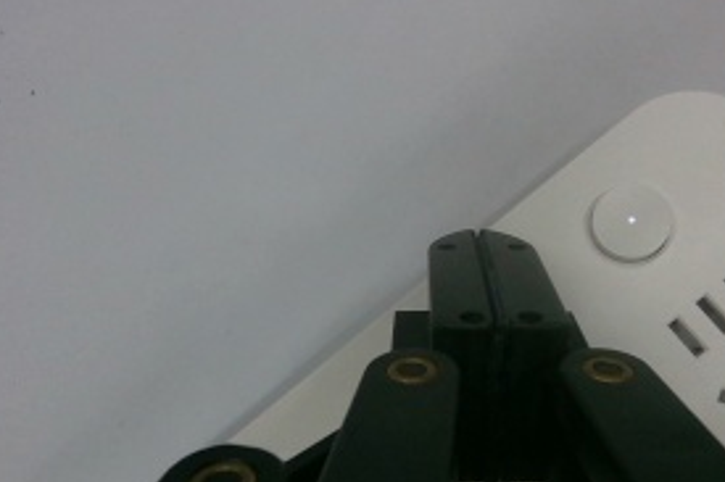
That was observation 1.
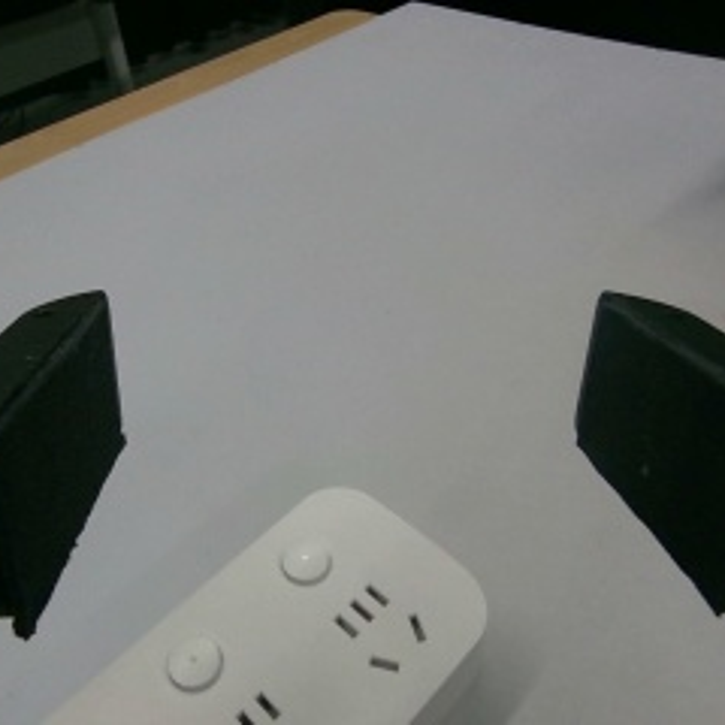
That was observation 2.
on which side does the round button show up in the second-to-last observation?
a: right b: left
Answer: a
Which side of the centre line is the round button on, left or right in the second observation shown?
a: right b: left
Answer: b
